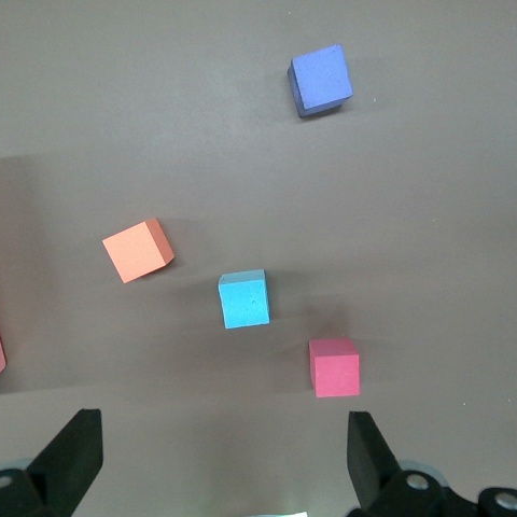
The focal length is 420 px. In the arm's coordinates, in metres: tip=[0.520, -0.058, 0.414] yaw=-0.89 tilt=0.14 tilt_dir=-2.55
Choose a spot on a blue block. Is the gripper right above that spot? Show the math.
Blue block: pixel (243, 299)
Where the gripper would land: (249, 239)
Error right in the picture ≈ -0.007 m
Error up in the picture ≈ -0.064 m
Picture right, in the arm's axes = (cos(yaw), sin(yaw)) = (cos(-0.89), sin(-0.89)) = (0.629, -0.777)
Picture up, in the arm's axes = (-sin(yaw), cos(yaw)) = (0.777, 0.629)
Move = error right * picture right + error up * picture up = -0.007 * (0.629, -0.777) + (-0.064) * (0.777, 0.629) = (-0.054, -0.035) m
Goal = tip + move = (0.520, -0.058) + (-0.054, -0.035) = (0.466, -0.093) m
Length of the move = sqrt((-0.054)^2 + (-0.035)^2) = 0.064 m
Lined up (within 0.02 m)? 0.064 >= 0.02, so no
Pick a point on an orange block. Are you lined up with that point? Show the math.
Orange block: pixel (138, 251)
Where the gripper would land: (249, 239)
Error right in the picture ≈ -0.136 m
Error up in the picture ≈ -0.001 m
Picture right, in the arm's axes = (cos(yaw), sin(yaw)) = (cos(-0.89), sin(-0.89)) = (0.629, -0.777)
Picture up, in the arm's axes = (-sin(yaw), cos(yaw)) = (0.777, 0.629)
Move = error right * picture right + error up * picture up = -0.136 * (0.629, -0.777) + (-0.001) * (0.777, 0.629) = (-0.086, 0.105) m
Goal = tip + move = (0.520, -0.058) + (-0.086, 0.105) = (0.434, 0.047) m
Length of the move = sqrt((-0.086)^2 + 0.105^2) = 0.136 m
Lined up (within 0.02 m)? 0.136 >= 0.02, so no
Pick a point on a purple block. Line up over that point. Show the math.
Purple block: pixel (320, 80)
Where the gripper would land: (249, 239)
Error right in the picture ≈ 0.087 m
Error up in the picture ≈ 0.195 m
Picture right, in the arm's axes = (cos(yaw), sin(yaw)) = (cos(-0.89), sin(-0.89)) = (0.629, -0.777)
Picture up, in the arm's axes = (-sin(yaw), cos(yaw)) = (0.777, 0.629)
Move = error right * picture right + error up * picture up = 0.087 * (0.629, -0.777) + 0.195 * (0.777, 0.629) = (0.206, 0.055) m
Goal = tip + move = (0.520, -0.058) + (0.206, 0.055) = (0.726, -0.003) m
Length of the move = sqrt(0.206^2 + 0.055^2) = 0.213 m
Already lined up (within 0.02 m)? 0.213 >= 0.02, so no
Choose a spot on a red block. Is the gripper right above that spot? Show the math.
Red block: pixel (333, 367)
Where the gripper would land: (249, 239)
Error right in the picture ≈ 0.109 m
Error up in the picture ≈ -0.161 m
Picture right, in the arm's axes = (cos(yaw), sin(yaw)) = (cos(-0.89), sin(-0.89)) = (0.629, -0.777)
Picture up, in the arm's axes = (-sin(yaw), cos(yaw)) = (0.777, 0.629)
Move = error right * picture right + error up * picture up = 0.109 * (0.629, -0.777) + (-0.161) * (0.777, 0.629) = (-0.057, -0.186) m
Goal = tip + move = (0.520, -0.058) + (-0.057, -0.186) = (0.463, -0.244) m
Length of the move = sqrt((-0.057)^2 + (-0.186)^2) = 0.195 m
Lined up (within 0.02 m)? 0.195 >= 0.02, so no
